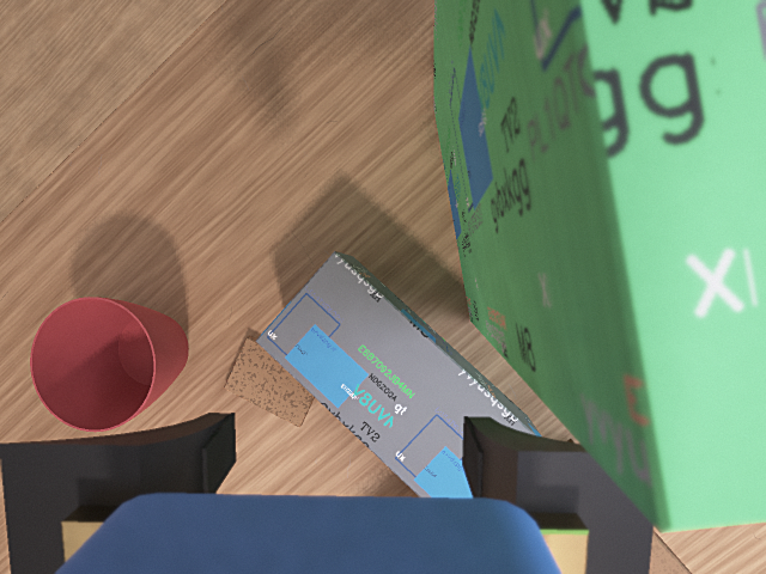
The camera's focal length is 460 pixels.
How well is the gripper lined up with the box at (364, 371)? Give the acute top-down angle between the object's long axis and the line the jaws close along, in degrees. 41
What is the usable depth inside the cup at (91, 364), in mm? 51
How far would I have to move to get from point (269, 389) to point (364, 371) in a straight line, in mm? 82
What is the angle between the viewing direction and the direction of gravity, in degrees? 6
